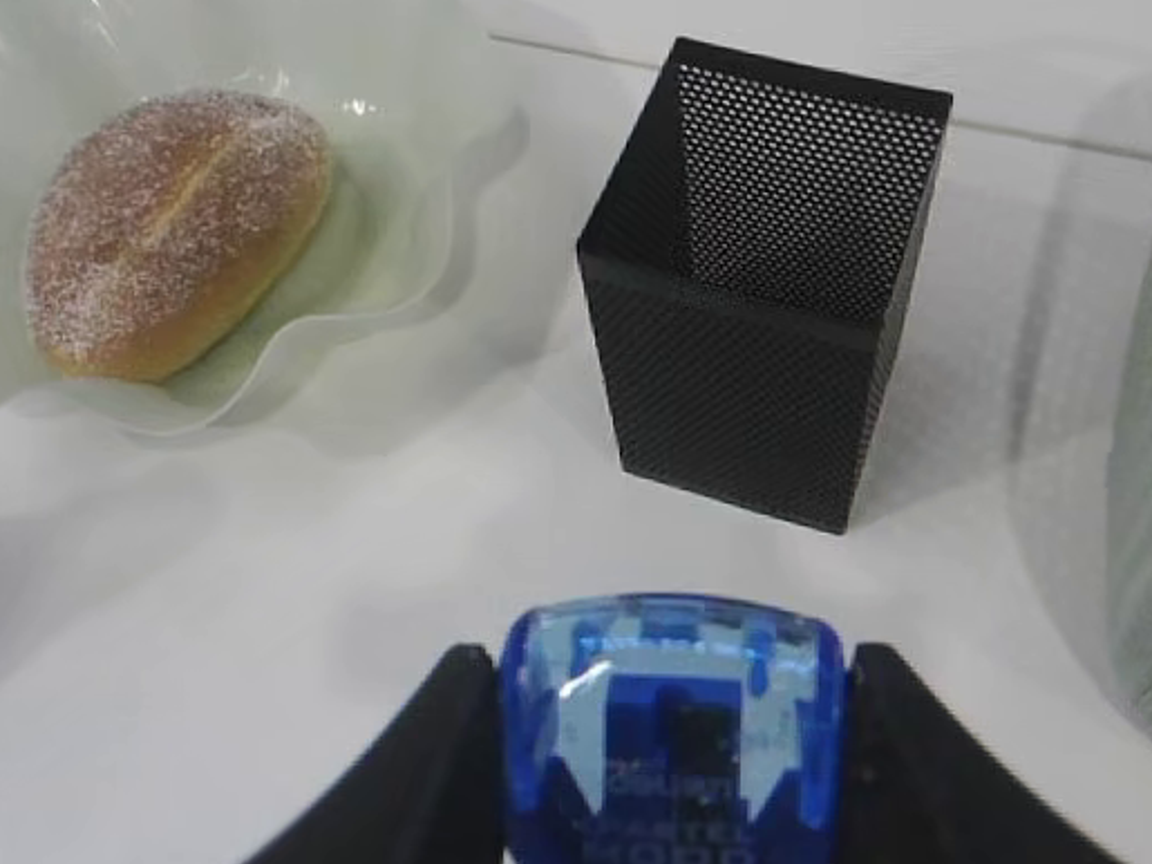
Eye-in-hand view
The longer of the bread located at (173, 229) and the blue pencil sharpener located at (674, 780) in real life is the bread.
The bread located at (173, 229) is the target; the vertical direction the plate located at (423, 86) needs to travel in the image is down.
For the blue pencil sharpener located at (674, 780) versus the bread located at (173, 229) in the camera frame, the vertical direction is down.
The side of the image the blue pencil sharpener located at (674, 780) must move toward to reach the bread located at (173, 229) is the left.
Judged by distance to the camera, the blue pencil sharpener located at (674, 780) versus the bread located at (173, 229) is closer.
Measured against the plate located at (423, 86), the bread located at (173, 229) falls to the left in the image.
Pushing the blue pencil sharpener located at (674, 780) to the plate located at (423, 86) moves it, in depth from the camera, farther
